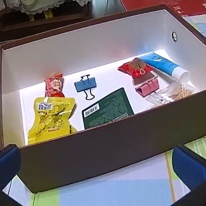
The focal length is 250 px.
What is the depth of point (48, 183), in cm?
33.3
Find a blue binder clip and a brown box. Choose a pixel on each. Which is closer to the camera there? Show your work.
Blue binder clip: pixel (86, 86), depth ≈ 48.7 cm
Brown box: pixel (128, 138), depth ≈ 30.8 cm
Compare the depths: 30.8 < 48.7
Closer to the camera: brown box
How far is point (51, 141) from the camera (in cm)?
27.0
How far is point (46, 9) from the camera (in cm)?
211.1
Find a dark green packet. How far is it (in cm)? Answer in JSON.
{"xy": [107, 108], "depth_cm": 41.8}
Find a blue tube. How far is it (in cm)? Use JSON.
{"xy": [164, 66], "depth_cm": 46.8}
